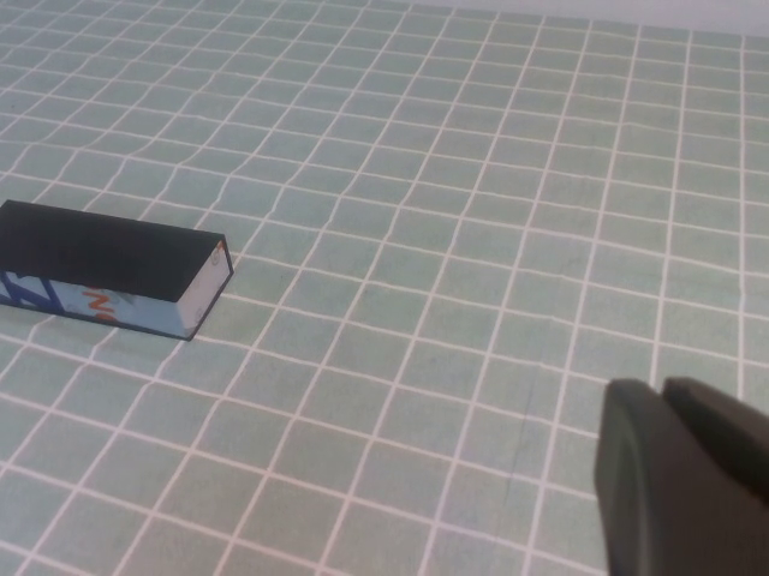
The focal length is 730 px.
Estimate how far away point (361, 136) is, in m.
0.65
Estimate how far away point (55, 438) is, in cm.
43.5
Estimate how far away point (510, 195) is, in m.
0.58
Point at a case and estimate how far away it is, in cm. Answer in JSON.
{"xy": [102, 270], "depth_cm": 47.1}
